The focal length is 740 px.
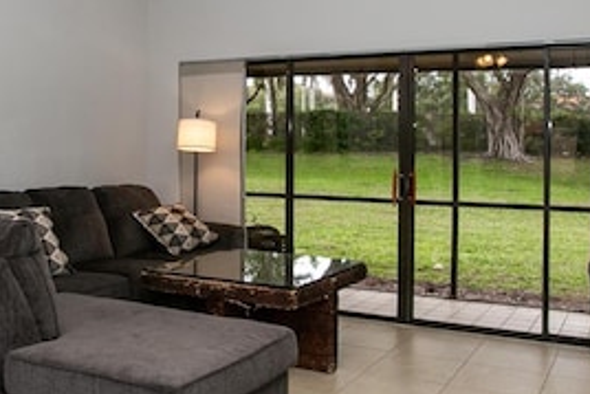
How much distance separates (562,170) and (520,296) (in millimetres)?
977

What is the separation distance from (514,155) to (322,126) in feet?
4.82

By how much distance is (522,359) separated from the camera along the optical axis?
478 centimetres

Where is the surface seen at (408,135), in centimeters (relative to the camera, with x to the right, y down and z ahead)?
(82, -46, 555)

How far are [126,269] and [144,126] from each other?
2.08m

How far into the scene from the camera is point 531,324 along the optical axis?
17.6ft

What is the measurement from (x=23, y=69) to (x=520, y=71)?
354 centimetres

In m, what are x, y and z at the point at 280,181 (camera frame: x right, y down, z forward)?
(-0.13, -0.13, 6.10)

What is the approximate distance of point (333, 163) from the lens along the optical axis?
5890 mm

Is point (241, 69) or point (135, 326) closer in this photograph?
point (135, 326)

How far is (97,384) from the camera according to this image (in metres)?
2.51

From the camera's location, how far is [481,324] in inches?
214

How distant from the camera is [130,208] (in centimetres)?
576

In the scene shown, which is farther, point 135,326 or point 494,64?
point 494,64

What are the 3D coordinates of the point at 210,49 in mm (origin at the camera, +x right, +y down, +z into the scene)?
(-741, -1265, 6272)

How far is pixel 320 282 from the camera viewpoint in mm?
4112

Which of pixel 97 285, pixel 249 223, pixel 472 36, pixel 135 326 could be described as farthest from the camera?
pixel 249 223

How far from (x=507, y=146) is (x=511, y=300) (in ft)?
3.78

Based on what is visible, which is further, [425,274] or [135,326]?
[425,274]

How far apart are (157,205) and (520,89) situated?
2.97 m

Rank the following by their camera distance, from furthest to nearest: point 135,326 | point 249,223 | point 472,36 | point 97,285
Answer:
point 249,223 → point 472,36 → point 97,285 → point 135,326

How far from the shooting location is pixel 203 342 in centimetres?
288

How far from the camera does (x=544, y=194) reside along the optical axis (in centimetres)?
518
